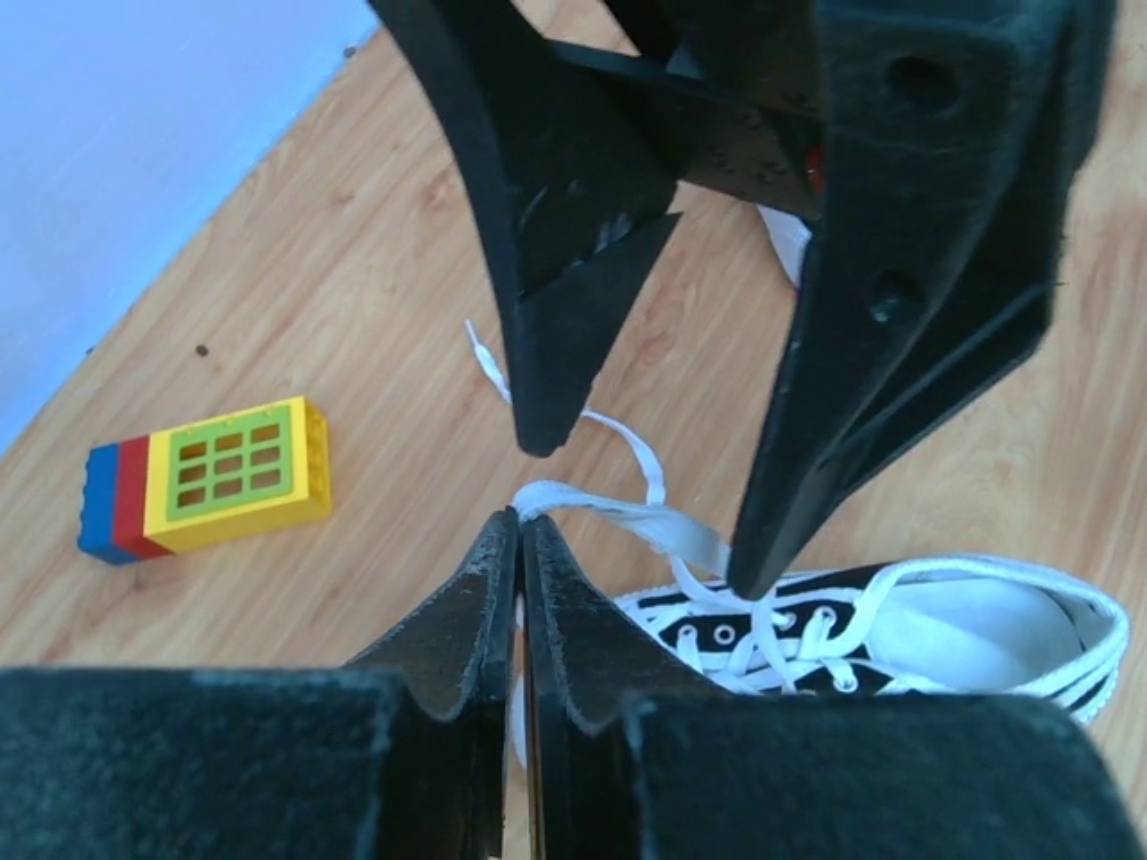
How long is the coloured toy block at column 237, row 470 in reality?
About 10.2 cm.

